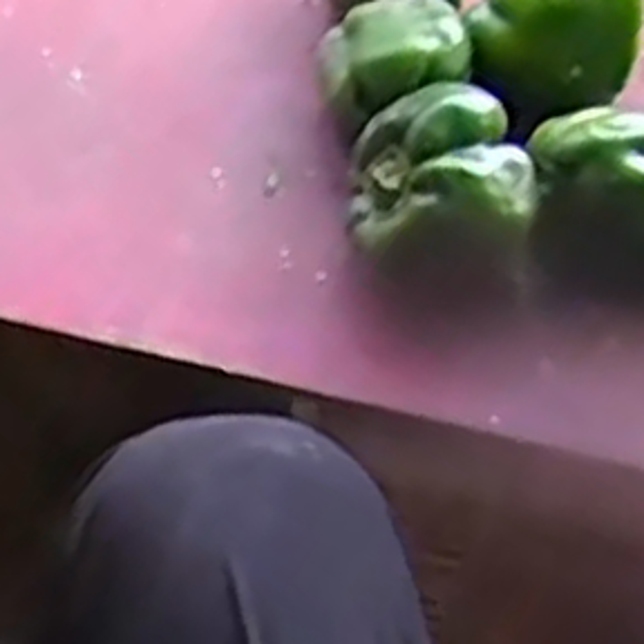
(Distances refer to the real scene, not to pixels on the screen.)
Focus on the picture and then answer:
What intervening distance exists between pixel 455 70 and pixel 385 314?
0.378 feet

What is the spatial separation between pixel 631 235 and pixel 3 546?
405 mm

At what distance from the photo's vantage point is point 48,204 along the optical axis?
672 millimetres

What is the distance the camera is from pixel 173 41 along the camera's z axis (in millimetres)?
733

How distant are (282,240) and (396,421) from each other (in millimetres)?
97

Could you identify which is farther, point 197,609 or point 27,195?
point 27,195

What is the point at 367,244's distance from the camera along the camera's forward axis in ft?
2.08

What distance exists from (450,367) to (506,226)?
0.06 meters

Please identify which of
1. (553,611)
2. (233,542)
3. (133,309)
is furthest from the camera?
(553,611)

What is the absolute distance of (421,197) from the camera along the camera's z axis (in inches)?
24.46

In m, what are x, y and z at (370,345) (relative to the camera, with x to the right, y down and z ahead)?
(0.019, 0.010, 0.629)

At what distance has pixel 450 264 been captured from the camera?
62.6 cm

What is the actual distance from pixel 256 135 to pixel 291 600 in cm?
30.7

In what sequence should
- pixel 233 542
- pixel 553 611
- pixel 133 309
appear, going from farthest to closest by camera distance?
pixel 553 611
pixel 133 309
pixel 233 542

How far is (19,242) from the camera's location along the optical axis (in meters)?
0.65

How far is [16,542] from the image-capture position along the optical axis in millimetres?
849

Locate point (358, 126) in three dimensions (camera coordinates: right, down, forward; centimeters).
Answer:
(1.6, -8.6, 68.7)

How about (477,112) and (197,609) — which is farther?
(477,112)

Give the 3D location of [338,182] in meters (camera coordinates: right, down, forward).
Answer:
(0.007, -0.061, 0.678)

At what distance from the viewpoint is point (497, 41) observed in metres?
0.71

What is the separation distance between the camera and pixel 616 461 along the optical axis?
626 mm

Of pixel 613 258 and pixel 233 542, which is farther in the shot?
pixel 613 258

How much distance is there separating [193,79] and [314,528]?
0.33 m
